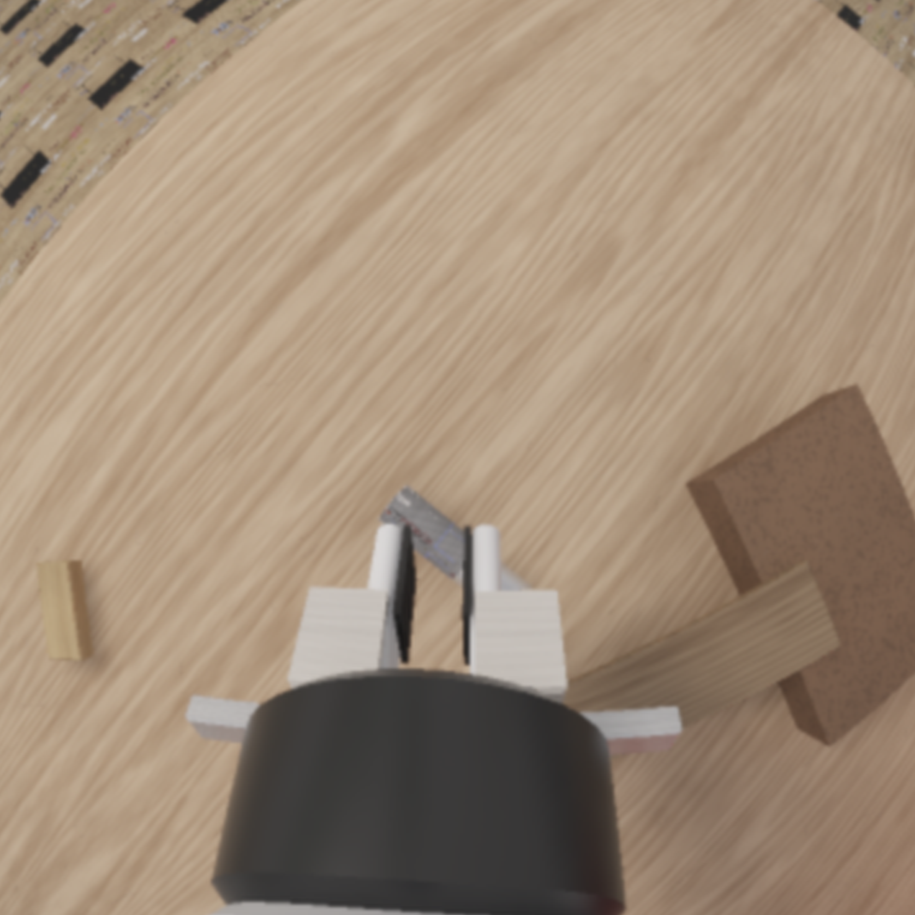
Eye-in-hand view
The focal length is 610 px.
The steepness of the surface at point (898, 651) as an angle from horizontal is 0 deg.
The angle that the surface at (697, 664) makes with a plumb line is 73 deg.
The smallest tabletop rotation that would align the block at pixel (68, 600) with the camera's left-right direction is 84 deg.
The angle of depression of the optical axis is 85 deg.
